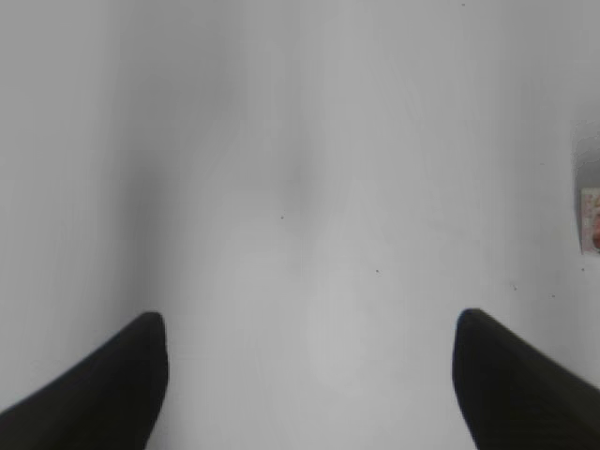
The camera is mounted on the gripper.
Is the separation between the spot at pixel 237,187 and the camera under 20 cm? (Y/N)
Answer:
N
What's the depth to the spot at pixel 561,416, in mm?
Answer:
74
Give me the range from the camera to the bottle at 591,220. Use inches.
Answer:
13.6
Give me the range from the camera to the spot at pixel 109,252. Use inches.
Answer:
14.2
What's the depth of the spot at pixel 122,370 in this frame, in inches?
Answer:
3.7
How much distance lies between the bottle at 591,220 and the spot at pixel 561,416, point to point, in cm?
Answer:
32.5
